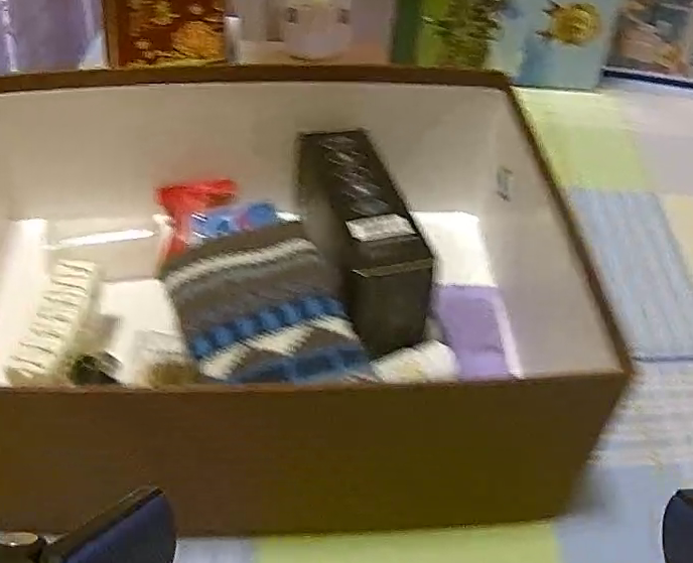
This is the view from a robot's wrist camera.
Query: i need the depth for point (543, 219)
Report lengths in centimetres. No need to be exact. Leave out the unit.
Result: 39
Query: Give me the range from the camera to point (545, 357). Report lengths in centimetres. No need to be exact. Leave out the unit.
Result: 39
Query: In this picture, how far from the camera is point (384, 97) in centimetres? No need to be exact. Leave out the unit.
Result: 46
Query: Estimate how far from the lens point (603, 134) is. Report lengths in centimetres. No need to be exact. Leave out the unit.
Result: 63
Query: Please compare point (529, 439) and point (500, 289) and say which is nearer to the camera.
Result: point (529, 439)
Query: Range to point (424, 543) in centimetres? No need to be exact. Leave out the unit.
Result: 35
